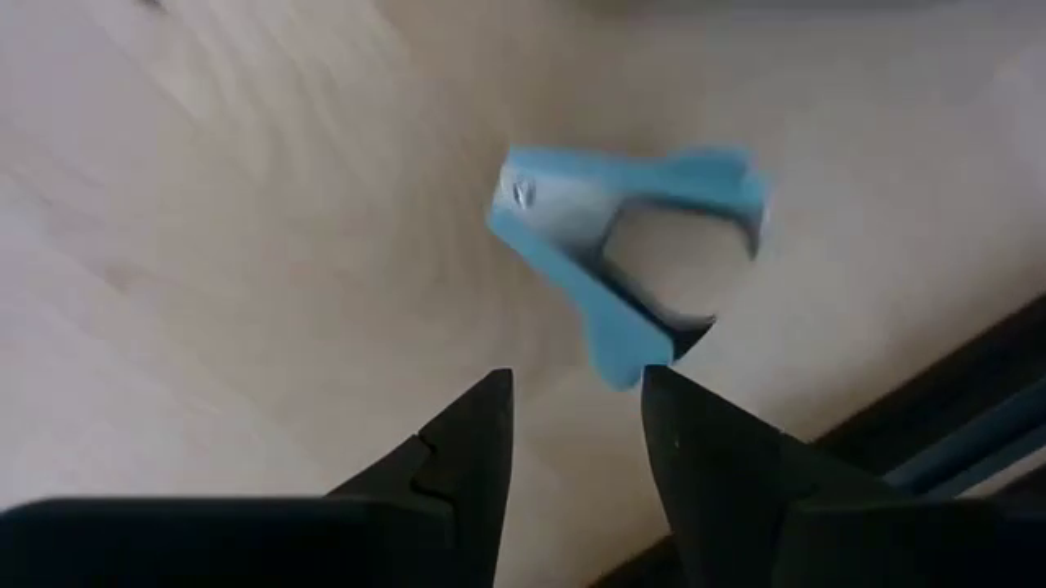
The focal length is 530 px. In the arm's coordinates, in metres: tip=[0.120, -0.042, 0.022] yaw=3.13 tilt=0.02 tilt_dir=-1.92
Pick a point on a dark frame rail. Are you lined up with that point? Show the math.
Dark frame rail: pixel (965, 441)
Where the gripper would land: (565, 328)
Error right in the picture ~ 0.101 m
Error up in the picture ~ -0.026 m
Picture right, in the arm's axes = (cos(yaw), sin(yaw)) = (cos(3.13), sin(3.13)) = (-1.000, 0.012)
Picture up, in the arm's axes = (-sin(yaw), cos(yaw)) = (-0.012, -1.000)
Move = error right * picture right + error up * picture up = 0.101 * (-1.000, 0.012) + (-0.026) * (-0.012, -1.000) = (-0.101, 0.027) m
Goal = tip + move = (0.120, -0.042) + (-0.101, 0.027) = (0.019, -0.015) m
Distance to move = sqrt((-0.101)**2 + 0.027**2) = 0.105 m
Lined up (within 0.02 m)? 0.105 >= 0.02, so no
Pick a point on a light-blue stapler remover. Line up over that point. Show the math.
Light-blue stapler remover: pixel (564, 216)
Where the gripper would land: (565, 328)
Error right in the picture ~ -0.002 m
Error up in the picture ~ 0.032 m
Picture right, in the arm's axes = (cos(yaw), sin(yaw)) = (cos(3.13), sin(3.13)) = (-1.000, 0.012)
Picture up, in the arm's axes = (-sin(yaw), cos(yaw)) = (-0.012, -1.000)
Move = error right * picture right + error up * picture up = -0.002 * (-1.000, 0.012) + 0.032 * (-0.012, -1.000) = (0.002, -0.032) m
Goal = tip + move = (0.120, -0.042) + (0.002, -0.032) = (0.122, -0.074) m
Distance to move = sqrt(0.002**2 + (-0.032)**2) = 0.032 m
Lined up to begin with (within 0.02 m)? 0.032 >= 0.02, so no
